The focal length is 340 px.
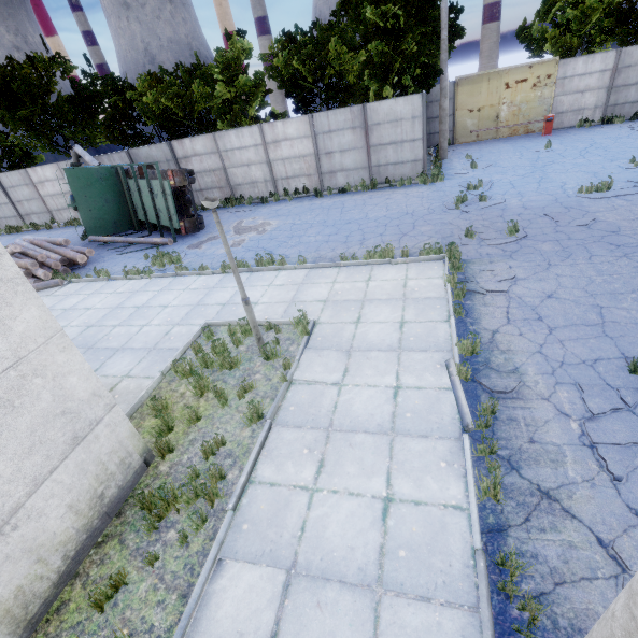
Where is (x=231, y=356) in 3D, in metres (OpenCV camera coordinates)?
(-1.93, 0.83, 7.72)

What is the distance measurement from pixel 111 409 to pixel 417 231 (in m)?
10.3

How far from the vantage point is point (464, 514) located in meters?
4.11

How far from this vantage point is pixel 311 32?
20293 millimetres

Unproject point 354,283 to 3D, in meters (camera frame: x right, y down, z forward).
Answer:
(0.99, -0.99, 9.51)

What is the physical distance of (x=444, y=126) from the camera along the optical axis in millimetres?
19438

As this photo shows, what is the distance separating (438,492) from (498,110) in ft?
84.5

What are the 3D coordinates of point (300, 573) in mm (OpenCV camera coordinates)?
(-204, 2909, 3946)

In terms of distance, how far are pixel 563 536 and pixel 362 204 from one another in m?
14.2

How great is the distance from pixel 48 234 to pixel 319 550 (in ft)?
88.5

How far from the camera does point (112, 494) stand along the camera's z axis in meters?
4.99

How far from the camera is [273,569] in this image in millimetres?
3985

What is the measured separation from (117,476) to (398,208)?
13124 mm

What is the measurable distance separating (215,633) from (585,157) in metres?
20.9

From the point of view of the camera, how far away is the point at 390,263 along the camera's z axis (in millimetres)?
10113

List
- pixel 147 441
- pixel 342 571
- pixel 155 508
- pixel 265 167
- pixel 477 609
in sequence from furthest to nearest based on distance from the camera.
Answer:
pixel 265 167 → pixel 147 441 → pixel 155 508 → pixel 342 571 → pixel 477 609

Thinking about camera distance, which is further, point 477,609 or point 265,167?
point 265,167

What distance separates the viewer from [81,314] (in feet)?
36.6

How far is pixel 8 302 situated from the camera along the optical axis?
3815mm

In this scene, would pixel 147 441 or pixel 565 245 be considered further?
pixel 565 245

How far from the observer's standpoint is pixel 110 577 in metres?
4.08

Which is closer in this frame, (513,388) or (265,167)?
(513,388)

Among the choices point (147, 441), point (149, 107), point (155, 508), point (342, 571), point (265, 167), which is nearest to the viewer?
point (342, 571)
